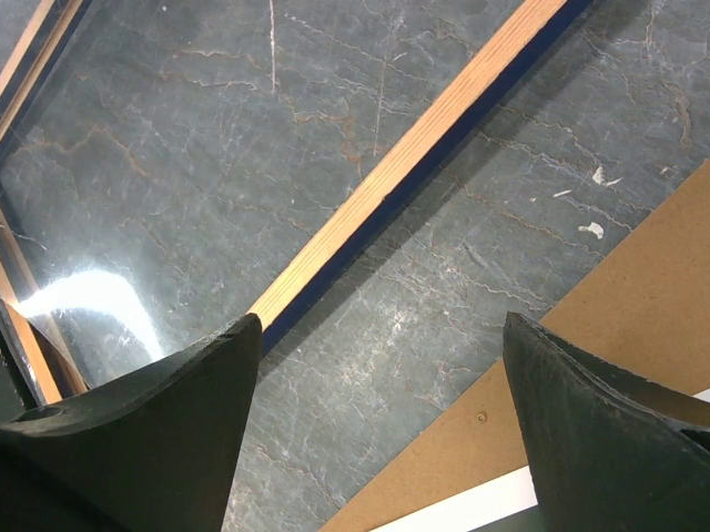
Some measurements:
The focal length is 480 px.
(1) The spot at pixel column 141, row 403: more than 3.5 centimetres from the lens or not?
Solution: yep
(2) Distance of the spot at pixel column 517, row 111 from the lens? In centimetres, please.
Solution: ~23.4 centimetres
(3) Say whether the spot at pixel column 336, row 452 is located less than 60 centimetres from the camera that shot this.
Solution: yep
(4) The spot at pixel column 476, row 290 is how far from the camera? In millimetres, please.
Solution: ~231 millimetres
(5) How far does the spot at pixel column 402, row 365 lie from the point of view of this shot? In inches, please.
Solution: ~9.6 inches
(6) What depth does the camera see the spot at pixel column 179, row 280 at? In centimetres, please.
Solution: ~32.4 centimetres
